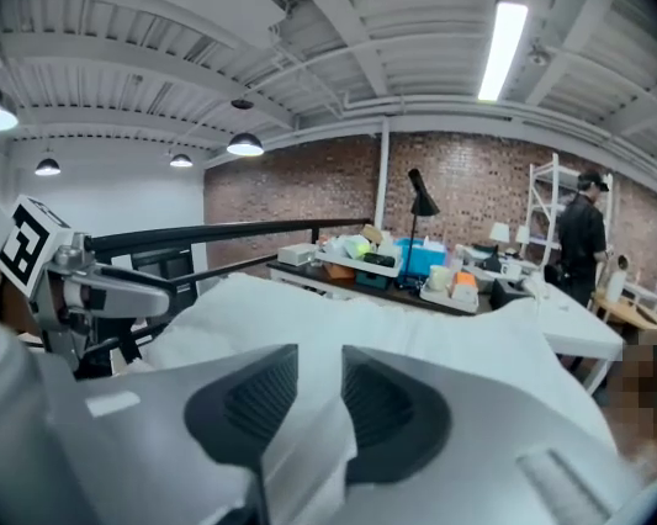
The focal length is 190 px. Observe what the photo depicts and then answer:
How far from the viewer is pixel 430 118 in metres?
2.087

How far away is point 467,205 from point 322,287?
249.5cm

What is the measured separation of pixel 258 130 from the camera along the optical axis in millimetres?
3638

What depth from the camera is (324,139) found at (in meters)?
2.966

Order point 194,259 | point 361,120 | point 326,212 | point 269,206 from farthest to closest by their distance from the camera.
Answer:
point 194,259
point 269,206
point 326,212
point 361,120

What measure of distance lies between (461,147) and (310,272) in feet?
9.112

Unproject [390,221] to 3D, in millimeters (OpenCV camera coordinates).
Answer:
(945, -626, 2741)

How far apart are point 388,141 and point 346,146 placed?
2.318ft

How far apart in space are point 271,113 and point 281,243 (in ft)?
8.230

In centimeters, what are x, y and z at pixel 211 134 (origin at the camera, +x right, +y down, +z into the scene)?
(-270.5, -298.7, 332.2)

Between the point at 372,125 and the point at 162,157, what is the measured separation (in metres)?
5.483

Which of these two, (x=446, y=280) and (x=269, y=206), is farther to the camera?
(x=269, y=206)

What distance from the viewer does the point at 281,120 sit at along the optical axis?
110.00 inches

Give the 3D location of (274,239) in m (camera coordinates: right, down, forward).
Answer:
(-1.195, -0.504, 3.968)

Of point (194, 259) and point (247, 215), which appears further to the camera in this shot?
point (194, 259)

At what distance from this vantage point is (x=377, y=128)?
8.121 feet

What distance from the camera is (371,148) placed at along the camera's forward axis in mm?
2641

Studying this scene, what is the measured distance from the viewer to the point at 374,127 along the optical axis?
8.190 ft

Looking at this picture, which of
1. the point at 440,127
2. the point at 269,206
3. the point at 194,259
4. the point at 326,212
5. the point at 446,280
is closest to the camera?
the point at 446,280

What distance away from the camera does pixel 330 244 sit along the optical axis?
842 millimetres

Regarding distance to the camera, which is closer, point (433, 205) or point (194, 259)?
point (433, 205)

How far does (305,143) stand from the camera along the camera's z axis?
3.163m

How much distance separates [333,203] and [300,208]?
2.390 ft
